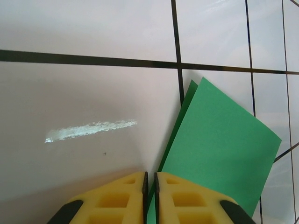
the sheet @ column 220, row 144 distance from lens = 5.6 in.
the sheet @ column 220, row 144 → the spot at pixel column 100, row 87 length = 4.0 in.
the spot at pixel column 25, row 175 distance from viewpoint = 2.6 in.
